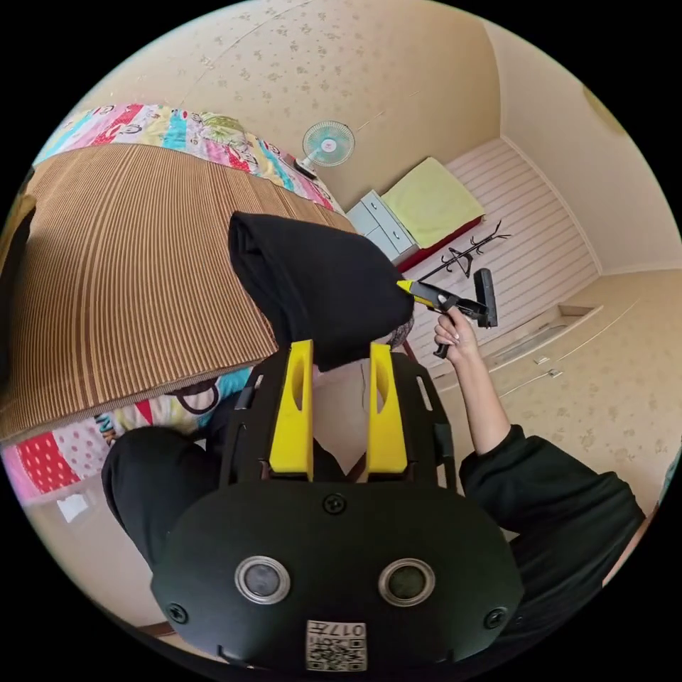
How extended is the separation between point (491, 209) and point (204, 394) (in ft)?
10.066

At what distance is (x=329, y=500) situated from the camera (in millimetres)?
47

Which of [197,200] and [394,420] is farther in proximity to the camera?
[197,200]

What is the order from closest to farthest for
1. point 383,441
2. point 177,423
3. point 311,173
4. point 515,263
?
point 383,441 → point 177,423 → point 311,173 → point 515,263

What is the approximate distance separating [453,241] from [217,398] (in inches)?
106.52

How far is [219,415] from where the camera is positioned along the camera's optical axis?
25.3 centimetres

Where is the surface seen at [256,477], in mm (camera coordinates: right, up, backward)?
(-30, -43, -56)

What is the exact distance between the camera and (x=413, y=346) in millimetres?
2769

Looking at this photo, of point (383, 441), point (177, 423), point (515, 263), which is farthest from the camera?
point (515, 263)

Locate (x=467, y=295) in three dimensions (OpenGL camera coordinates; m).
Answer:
(1.503, 0.646, -2.124)

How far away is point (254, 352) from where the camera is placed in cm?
33.7

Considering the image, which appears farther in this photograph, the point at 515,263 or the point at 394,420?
the point at 515,263

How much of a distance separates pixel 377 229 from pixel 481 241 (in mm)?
1232

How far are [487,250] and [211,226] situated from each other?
271.6 centimetres

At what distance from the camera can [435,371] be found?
265.5 centimetres

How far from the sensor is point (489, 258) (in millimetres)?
1908

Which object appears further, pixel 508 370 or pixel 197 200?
pixel 508 370

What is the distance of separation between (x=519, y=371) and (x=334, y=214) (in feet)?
5.619

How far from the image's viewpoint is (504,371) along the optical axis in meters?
1.307

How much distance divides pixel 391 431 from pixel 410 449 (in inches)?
0.40

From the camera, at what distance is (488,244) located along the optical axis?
6.098 ft

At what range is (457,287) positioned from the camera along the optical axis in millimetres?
2189

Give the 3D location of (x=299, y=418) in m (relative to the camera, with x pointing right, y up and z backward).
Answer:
(-0.018, -0.028, -0.077)
